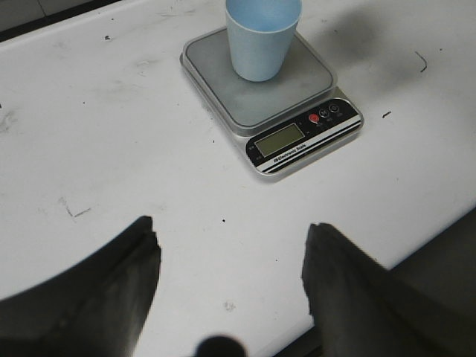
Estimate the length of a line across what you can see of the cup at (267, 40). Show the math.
Actual size ≈ 6.5 cm
Edges: (228, 40), (291, 40)
Size in the image = 291 − 228 = 63 px
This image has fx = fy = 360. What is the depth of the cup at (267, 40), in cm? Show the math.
Distance = focal length × actual size / size in the image = 360 × 6.5 / 63 = 37.1 cm
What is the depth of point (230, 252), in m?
0.357
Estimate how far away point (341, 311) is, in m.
0.093
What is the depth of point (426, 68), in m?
0.486
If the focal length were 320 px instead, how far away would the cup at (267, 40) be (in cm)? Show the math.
Distance = focal length × actual size / size in the image = 320 × 6.5 / 63 = 33.0 cm
